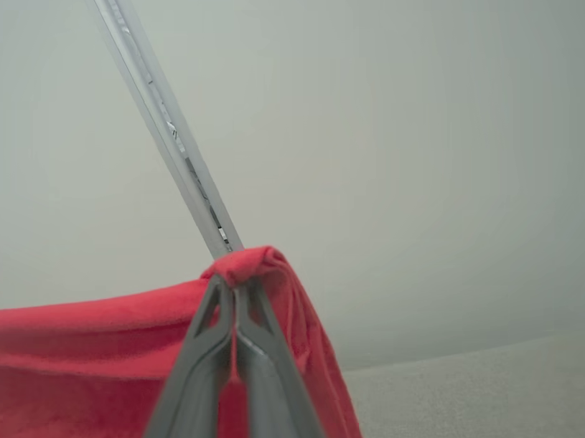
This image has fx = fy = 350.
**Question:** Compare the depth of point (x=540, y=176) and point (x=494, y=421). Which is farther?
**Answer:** The farther one is point (x=540, y=176).

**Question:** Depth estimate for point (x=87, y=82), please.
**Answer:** It's 678 mm away.

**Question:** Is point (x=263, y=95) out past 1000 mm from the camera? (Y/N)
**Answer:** N

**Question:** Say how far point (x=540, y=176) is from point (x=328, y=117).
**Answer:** I'd say 347 mm.

